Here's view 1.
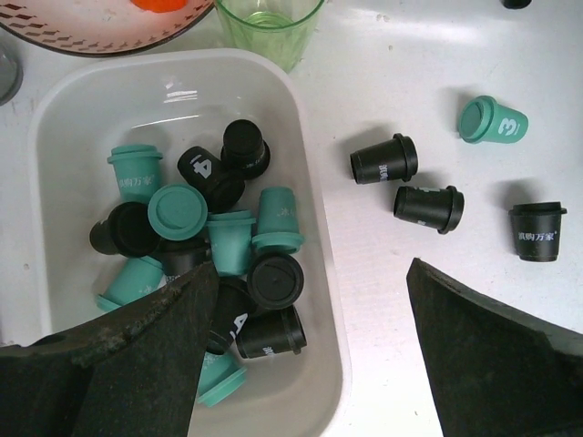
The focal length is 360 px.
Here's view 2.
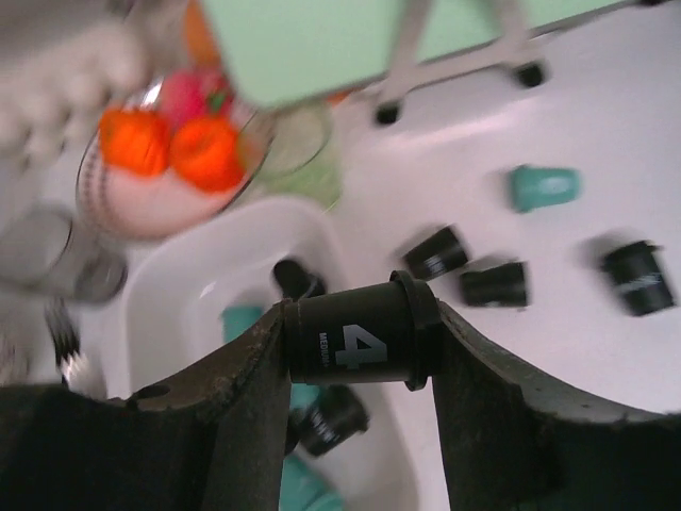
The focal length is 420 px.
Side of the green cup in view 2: right.
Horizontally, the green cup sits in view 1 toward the right.
